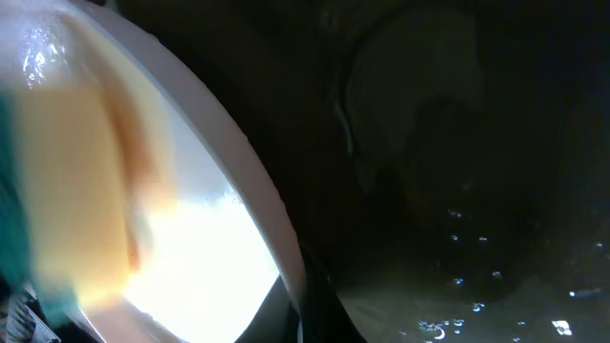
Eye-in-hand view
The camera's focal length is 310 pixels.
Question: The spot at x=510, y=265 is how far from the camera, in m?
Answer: Approximately 0.068m.

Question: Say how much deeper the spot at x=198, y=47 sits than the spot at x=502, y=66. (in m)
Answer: 0.036m.

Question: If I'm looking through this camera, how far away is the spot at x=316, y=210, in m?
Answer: It's about 0.091m away.

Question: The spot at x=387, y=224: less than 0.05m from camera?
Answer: no

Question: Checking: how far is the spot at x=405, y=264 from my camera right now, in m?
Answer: Around 0.082m.

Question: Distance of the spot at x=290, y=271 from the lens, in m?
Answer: I'd say 0.084m.

